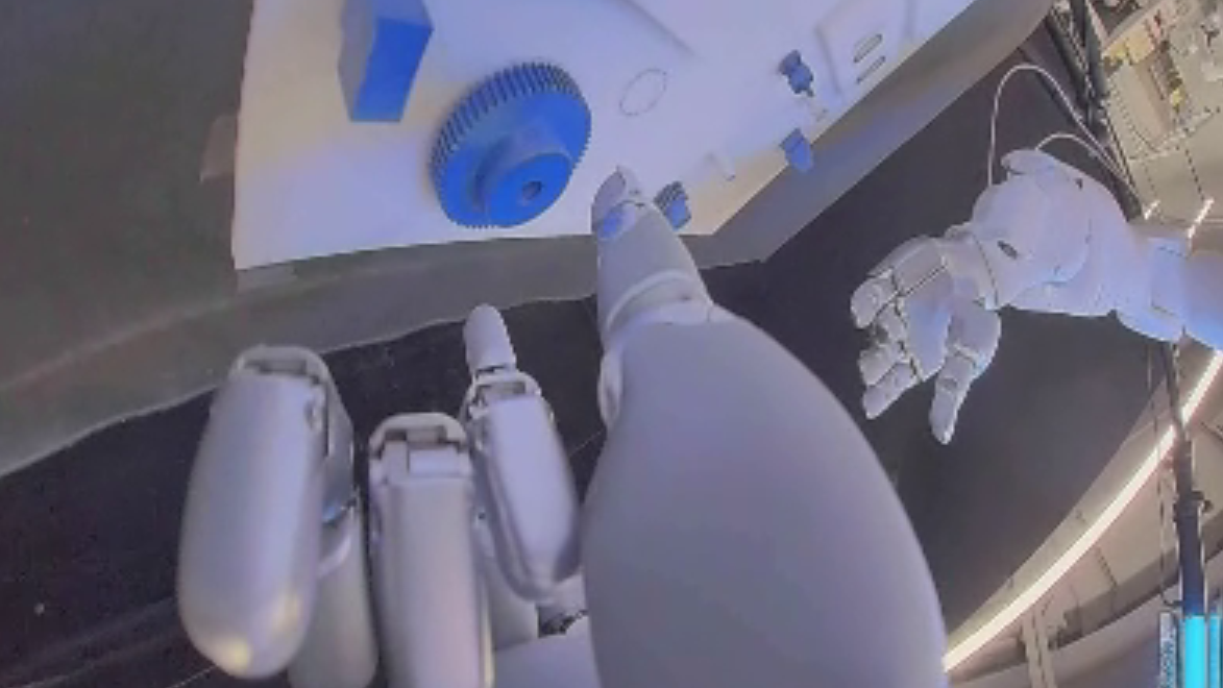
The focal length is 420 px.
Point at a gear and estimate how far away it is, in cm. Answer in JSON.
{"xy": [511, 148], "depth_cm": 12.4}
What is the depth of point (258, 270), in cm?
12.3
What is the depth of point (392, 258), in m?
0.17
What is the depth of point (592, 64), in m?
0.14
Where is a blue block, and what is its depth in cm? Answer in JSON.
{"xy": [386, 35], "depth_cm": 6.3}
